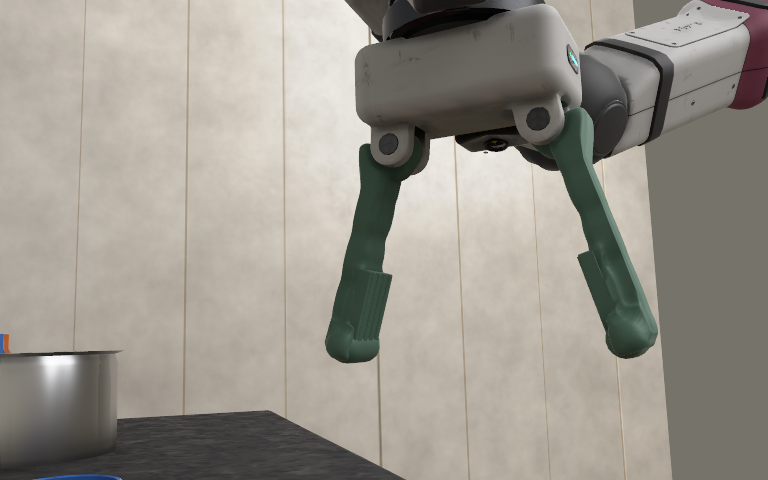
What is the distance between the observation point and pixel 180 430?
1.391 meters

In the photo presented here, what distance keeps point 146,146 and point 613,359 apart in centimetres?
174.6

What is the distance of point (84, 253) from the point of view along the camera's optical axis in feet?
6.654

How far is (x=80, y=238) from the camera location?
2.030 metres

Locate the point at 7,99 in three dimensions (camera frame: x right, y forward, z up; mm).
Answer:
(-1079, 2022, 403)

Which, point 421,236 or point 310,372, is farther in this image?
point 421,236

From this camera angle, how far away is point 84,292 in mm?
2013

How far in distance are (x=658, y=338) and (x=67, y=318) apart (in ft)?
6.600

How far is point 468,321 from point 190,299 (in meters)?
0.910

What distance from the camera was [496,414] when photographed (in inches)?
92.96

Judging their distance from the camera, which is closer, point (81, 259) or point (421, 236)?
point (81, 259)

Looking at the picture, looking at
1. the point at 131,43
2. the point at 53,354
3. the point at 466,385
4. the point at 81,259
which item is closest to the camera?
the point at 53,354

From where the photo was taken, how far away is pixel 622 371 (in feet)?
8.336

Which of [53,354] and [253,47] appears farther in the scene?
[253,47]

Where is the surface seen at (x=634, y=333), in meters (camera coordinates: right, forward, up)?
(0.086, 0.243, -0.032)

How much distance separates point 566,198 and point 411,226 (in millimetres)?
619

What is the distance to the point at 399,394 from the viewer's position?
226.5cm

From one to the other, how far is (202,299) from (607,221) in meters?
1.968

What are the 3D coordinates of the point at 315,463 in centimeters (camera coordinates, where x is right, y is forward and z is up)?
(-9.4, 96.5, -30.6)

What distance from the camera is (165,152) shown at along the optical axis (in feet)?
7.025

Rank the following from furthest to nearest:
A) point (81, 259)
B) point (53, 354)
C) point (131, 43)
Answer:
1. point (131, 43)
2. point (81, 259)
3. point (53, 354)

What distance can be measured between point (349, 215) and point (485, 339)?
2.048ft

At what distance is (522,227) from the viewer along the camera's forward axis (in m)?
2.496
